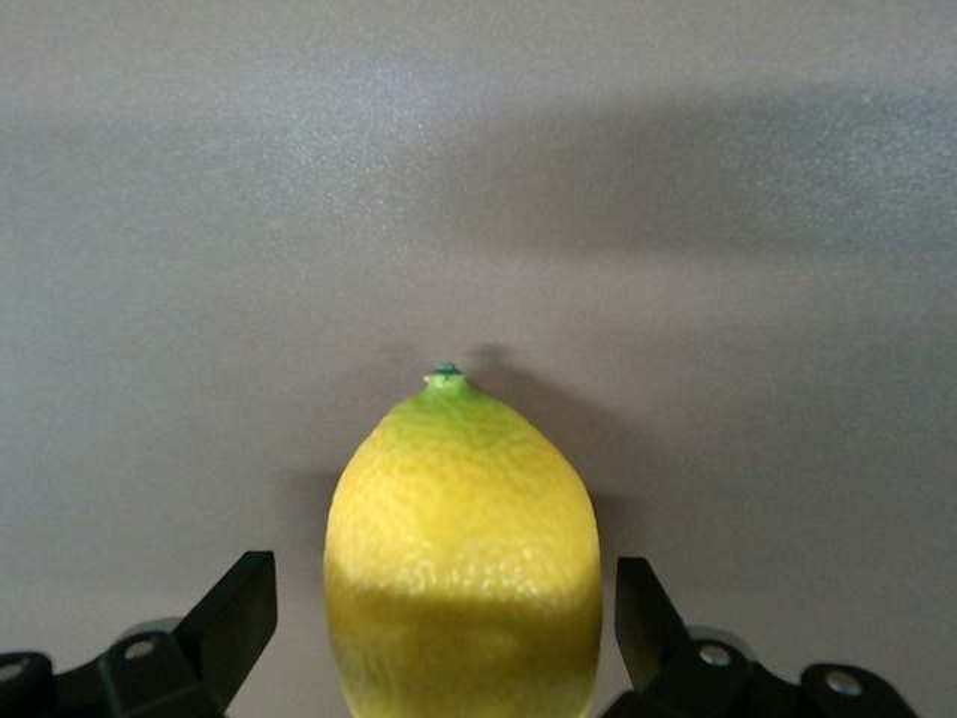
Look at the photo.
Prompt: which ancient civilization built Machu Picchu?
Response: the Inca

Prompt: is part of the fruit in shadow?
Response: yes, its lower part

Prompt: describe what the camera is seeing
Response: A yellow lemon with a greenish stem end sits on a plain grey surface between two black gripper fingers.

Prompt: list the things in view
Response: lemon, two black gripper fingers, grey surface

Prompt: What move do the gripper fingers need, in their own frame, to reach the lemon seen at [461, 555] (cm)? Roughly is fine.
Response: right: 1; up: 3; back: 6

